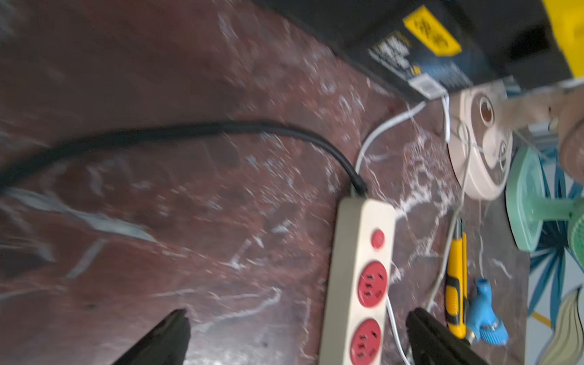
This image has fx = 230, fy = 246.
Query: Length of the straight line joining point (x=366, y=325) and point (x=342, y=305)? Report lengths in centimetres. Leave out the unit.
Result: 2.6
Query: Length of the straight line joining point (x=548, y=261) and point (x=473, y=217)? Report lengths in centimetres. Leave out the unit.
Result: 47.3
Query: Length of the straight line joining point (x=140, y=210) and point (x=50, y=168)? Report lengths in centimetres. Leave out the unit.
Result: 4.1
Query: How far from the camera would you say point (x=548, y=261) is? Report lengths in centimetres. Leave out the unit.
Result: 57.4
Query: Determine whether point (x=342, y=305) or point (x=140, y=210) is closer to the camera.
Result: point (x=140, y=210)
